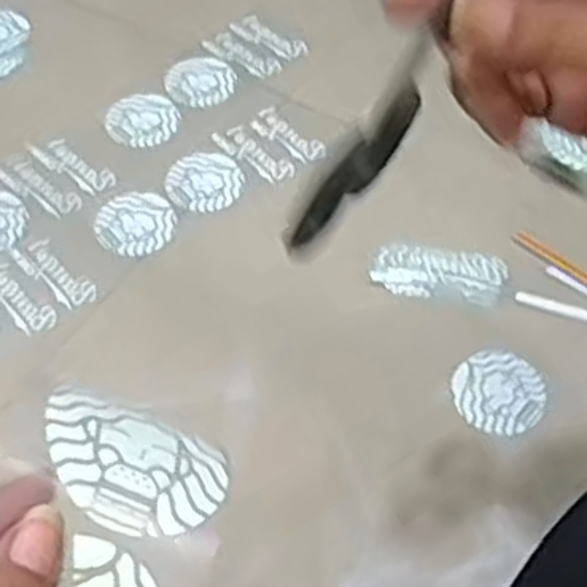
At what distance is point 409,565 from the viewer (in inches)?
26.20

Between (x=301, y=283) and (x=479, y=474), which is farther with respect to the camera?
(x=301, y=283)

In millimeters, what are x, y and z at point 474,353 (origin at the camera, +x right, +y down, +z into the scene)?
(137, 45, 756)

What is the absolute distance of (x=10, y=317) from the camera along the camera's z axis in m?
0.774

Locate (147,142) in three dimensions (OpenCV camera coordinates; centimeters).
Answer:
(-13.2, -13.7, 88.5)

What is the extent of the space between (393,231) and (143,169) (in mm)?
237

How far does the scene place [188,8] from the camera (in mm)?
989

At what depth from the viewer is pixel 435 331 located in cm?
77.1

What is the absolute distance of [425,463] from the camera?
0.710 m

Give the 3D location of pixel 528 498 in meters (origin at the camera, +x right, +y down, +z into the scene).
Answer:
(0.161, 0.140, 0.695)

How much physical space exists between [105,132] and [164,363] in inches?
10.10

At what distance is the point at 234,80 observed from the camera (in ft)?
3.032

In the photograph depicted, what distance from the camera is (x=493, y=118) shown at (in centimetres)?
34.0

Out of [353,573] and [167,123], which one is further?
[167,123]

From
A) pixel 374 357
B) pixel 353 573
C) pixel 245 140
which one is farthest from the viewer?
pixel 245 140

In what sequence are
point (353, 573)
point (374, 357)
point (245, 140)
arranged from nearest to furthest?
point (353, 573), point (374, 357), point (245, 140)

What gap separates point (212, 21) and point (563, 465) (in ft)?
1.806

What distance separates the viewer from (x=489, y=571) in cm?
66.7

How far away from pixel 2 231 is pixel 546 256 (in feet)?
1.474

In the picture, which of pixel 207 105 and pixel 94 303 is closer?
pixel 94 303

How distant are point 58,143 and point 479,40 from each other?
2.099 feet

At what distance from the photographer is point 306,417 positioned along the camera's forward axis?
723mm

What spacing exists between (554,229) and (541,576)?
416 mm
